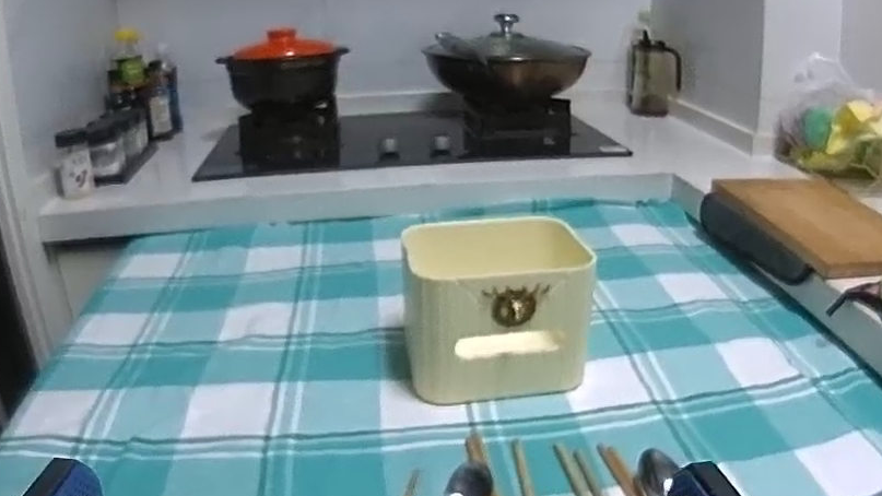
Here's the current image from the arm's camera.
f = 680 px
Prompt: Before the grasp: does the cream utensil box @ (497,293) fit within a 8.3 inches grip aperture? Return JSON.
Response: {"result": true}

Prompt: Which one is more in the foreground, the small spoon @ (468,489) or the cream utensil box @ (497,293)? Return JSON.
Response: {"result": "small spoon"}

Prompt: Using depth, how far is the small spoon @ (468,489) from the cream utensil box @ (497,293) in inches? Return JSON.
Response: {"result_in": 6.5}

